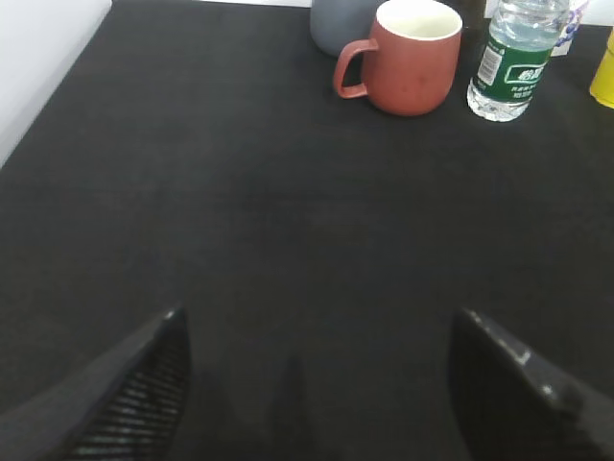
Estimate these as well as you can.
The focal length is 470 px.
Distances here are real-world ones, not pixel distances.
The straight-line distance between the spot at pixel 311,169 and the spot at pixel 543,208 is 0.193 m.
Seen from the camera, the spot at pixel 311,169 lies at a depth of 0.408 m.
By my estimate, the spot at pixel 543,286 is 0.339 m from the camera.
The z-distance from the camera to the spot at pixel 40,175 is 0.391 m.
